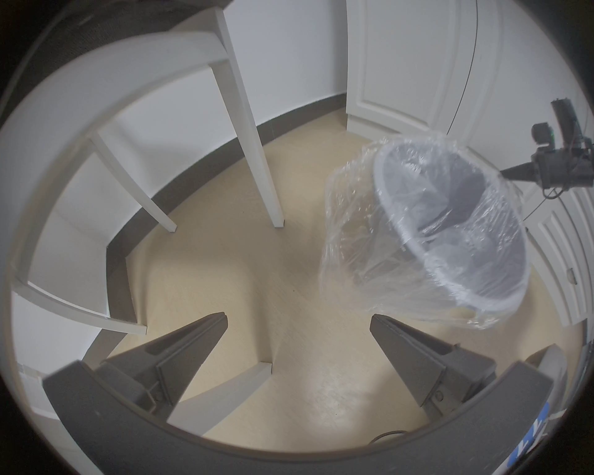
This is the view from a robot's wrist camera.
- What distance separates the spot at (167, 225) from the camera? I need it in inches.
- 17 inches or so.
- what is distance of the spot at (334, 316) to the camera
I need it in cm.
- The depth is 30 centimetres.
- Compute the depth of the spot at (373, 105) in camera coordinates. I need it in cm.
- I'd say 46 centimetres.
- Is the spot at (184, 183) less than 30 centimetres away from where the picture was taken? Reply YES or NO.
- NO
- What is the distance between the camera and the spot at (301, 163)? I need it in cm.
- Looks like 54 centimetres.
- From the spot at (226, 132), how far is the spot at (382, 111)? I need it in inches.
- Best guess: 23 inches.
